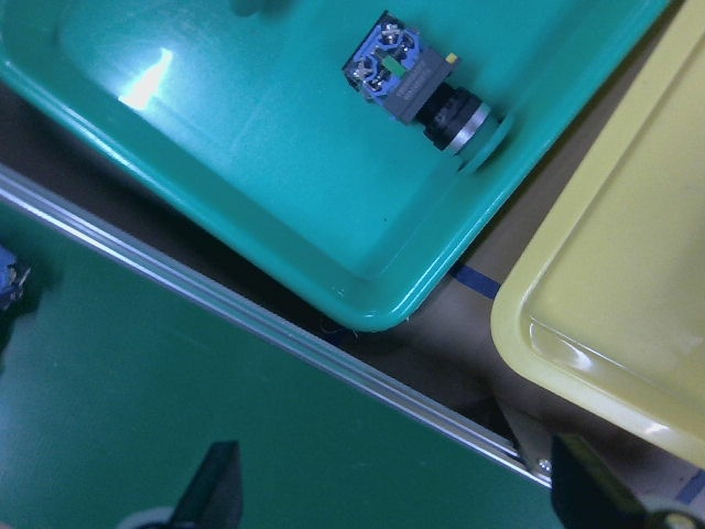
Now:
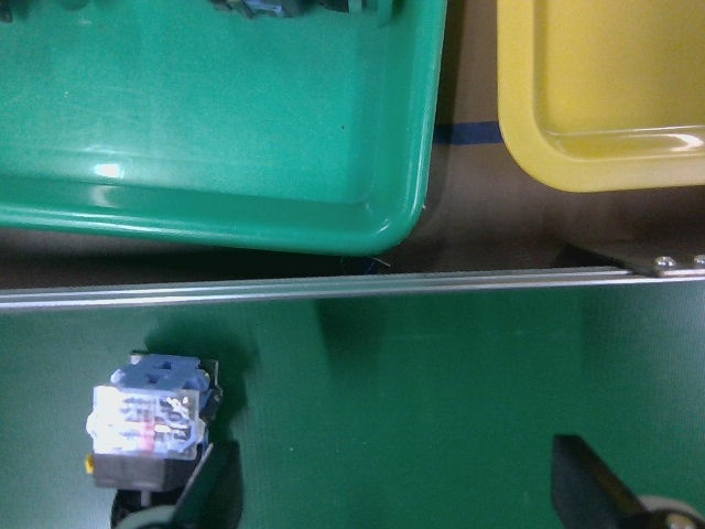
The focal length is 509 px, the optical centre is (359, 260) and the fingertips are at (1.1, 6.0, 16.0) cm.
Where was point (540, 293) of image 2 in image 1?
[435, 435]
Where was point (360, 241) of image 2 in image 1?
[346, 316]
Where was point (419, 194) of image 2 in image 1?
[409, 308]
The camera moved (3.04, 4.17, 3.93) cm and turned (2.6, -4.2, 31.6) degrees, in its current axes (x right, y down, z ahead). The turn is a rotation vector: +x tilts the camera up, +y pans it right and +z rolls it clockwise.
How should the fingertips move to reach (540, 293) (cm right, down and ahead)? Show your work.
Same point in image 1: (435, 435)
Lens distortion: small
With the camera's turn undone = (435, 435) rotated by (-2.6, 4.2, -31.6) degrees = (563, 385)
Shift in y = 385 - 293 = 92 px
Pixels from centre = 385 - 260 = 125 px
Depth = (focal length * move down - pixels from centre * move ahead) / shift = (509 * 4.17 - 125 * 3.93) / 92 = (2122.53 - 491.25) / 92 = 1631.28 / 92 = 17.7 cm
Right of the camera = (x - centre x) * depth / focal length = (540 - 359) * 17.7 / 509 = 6.3 cm
Down from the camera = (y - centre y) * depth / focal length = (293 - 260) * 17.7 / 509 = 1.1 cm
From the fingertips = (right, down, depth) - fingertips = (6.3, 1.1, 17.7) - (1.1, 6.0, 16.0) = (5.2, -4.9, 1.7) cm
Would the fingertips close on that exact spot? no
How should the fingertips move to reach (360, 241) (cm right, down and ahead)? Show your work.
Same point in image 1: (346, 316)
Lens distortion: small
With the camera's turn undone = (346, 316) rotated by (-2.6, 4.2, -31.6) degrees = (419, 327)
Shift in y = 327 - 241 = 86 px
Pixels from centre = 327 - 260 = 67 px
Depth = (focal length * move down - pixels from centre * move ahead) / shift = (509 * 4.17 - 67 * 3.93) / 86 = (2122.53 - 263.31) / 86 = 1859.22 / 86 = 21.6 cm
Right of the camera = (x - centre x) * depth / focal length = (360 - 359) * 21.6 / 509 = 0.0 cm
Down from the camera = (y - centre y) * depth / focal length = (241 - 260) * 21.6 / 509 = -0.8 cm
From the fingertips = (right, down, depth) - fingertips = (0.0, -0.8, 21.6) - (1.1, 6.0, 16.0) = (-1.1, -6.8, 5.6) cm
Would the fingertips close on that exact spot? no
